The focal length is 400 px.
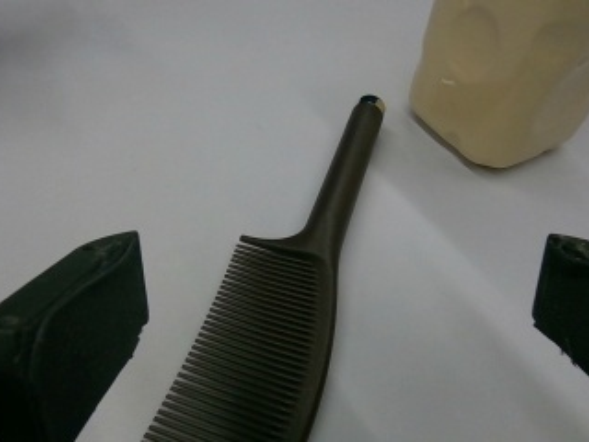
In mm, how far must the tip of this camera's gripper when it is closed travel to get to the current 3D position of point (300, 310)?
53

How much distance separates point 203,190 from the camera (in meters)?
0.209

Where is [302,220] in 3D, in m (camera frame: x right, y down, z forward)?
(0.004, 0.000, 0.199)

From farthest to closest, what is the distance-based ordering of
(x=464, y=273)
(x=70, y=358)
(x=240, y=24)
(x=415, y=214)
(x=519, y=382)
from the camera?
(x=240, y=24)
(x=415, y=214)
(x=464, y=273)
(x=519, y=382)
(x=70, y=358)

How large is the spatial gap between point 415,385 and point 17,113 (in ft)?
0.875

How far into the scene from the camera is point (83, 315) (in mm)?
65

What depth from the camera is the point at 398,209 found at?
8.09 inches

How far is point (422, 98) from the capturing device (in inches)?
9.22

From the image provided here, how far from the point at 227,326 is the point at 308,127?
13.8 centimetres

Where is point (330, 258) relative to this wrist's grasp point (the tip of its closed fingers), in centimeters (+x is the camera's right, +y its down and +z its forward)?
(0.3, 1.0, 5.7)

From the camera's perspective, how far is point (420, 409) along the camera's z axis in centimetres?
14.3

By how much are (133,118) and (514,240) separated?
0.225 meters

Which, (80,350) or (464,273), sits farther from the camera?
(464,273)

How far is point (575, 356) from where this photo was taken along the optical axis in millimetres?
79

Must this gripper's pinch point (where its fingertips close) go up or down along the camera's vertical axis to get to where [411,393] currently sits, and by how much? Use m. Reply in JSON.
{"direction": "down", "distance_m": 0.057}

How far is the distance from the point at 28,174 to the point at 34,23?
18.4 cm

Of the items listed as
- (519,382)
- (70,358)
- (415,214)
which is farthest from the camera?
(415,214)

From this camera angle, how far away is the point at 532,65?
17.1 cm

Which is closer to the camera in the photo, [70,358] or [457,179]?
[70,358]

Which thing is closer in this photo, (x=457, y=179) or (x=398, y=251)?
(x=398, y=251)

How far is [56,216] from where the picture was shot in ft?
0.638

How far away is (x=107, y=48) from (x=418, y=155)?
23.9 centimetres

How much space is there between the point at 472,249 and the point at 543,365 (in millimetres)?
58

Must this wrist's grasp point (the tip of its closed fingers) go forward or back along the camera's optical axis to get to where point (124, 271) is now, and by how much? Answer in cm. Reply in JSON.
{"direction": "back", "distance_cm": 3.5}

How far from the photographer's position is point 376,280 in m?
0.177

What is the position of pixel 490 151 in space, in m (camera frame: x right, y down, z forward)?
(0.105, -0.037, 0.210)

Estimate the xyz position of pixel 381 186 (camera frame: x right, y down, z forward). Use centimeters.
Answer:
(4.7, -1.8, 21.5)
